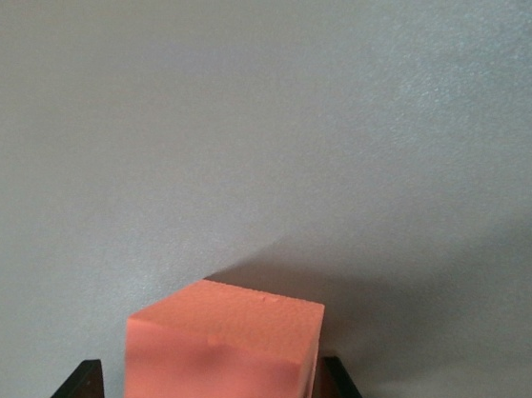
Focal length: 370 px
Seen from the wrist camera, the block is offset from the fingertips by 5mm to the right.
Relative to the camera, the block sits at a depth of 111mm.
